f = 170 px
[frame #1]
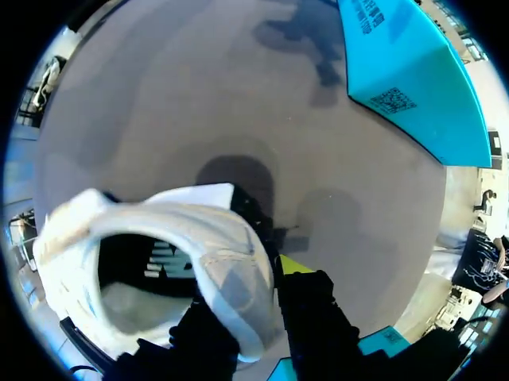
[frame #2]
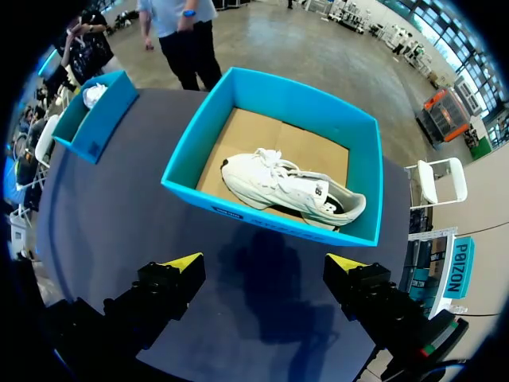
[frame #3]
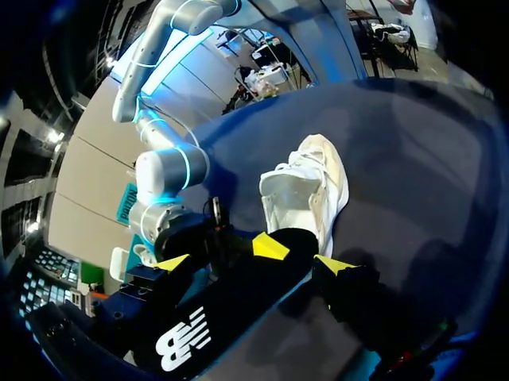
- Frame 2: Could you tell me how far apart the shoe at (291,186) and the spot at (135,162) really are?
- Approximately 41.5 centimetres.
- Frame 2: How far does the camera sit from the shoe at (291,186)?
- Maybe 28.8 centimetres.
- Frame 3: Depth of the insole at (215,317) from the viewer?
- Maybe 9.1 centimetres.
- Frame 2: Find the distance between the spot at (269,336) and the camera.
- I'd estimate 29.5 centimetres.
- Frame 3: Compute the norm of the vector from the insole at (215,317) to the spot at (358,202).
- 28.8 centimetres
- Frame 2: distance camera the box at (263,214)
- The depth is 22.5 centimetres.
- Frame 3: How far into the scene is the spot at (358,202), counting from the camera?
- Around 26.5 centimetres.
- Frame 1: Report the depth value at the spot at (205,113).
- 13.5 centimetres, roughly.
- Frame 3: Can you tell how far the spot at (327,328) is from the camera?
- The spot at (327,328) sits about 19.9 centimetres away.
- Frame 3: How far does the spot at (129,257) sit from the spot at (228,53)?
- My estimate is 320.5 centimetres.
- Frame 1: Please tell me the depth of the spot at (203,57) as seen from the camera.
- It's roughly 12.6 centimetres from the lens.
